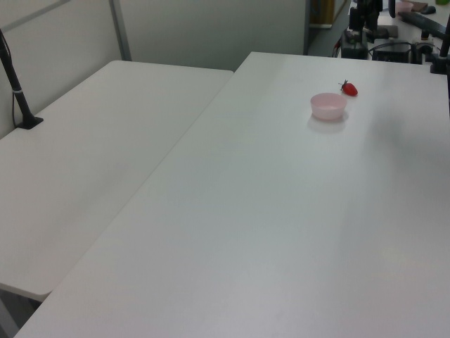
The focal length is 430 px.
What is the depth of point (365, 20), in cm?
118.5
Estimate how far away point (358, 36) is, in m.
1.208
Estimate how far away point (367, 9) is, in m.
1.180
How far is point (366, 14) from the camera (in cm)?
118.0
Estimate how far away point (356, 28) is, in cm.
117.7
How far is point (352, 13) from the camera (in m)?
1.165
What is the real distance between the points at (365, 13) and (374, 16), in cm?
8.4
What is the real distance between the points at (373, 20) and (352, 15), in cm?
12.7
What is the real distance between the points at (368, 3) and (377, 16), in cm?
9.1
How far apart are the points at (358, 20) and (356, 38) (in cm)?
6.3
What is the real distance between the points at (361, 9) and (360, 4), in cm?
1.4
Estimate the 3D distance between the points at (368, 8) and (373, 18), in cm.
8.6
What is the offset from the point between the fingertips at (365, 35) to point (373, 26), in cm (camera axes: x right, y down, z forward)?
2.8, -3.2, 1.6
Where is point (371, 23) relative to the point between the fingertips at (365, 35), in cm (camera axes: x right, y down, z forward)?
2.2, -4.0, 1.5
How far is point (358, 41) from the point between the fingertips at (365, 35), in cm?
4.9
